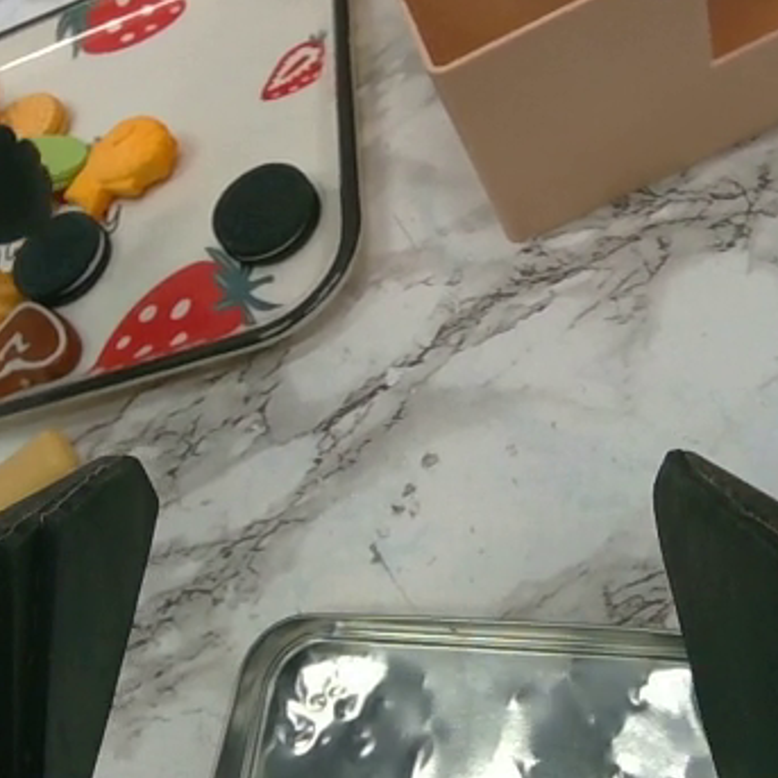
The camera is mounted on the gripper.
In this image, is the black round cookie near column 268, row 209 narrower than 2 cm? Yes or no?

No.

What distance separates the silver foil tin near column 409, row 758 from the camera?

25 cm.

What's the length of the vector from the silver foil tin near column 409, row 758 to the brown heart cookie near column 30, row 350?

23 cm.

